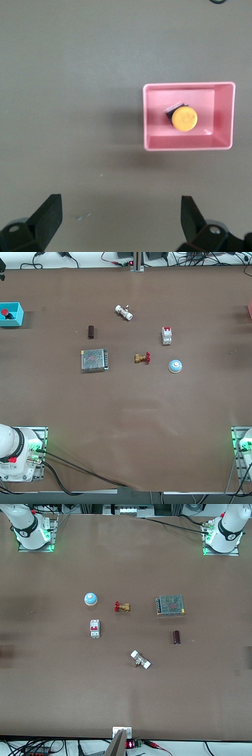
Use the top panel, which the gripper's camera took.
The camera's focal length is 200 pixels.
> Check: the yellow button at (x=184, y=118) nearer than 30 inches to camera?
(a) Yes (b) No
a
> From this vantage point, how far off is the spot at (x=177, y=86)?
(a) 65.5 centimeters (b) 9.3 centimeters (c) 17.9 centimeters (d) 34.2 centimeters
d
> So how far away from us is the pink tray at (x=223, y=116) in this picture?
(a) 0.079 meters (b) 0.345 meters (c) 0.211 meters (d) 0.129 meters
b
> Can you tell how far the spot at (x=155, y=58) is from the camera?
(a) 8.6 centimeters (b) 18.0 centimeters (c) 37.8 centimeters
c
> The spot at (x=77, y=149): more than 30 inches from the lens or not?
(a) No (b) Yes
a
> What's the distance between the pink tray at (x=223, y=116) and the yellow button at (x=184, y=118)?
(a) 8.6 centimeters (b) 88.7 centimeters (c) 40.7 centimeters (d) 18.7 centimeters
a
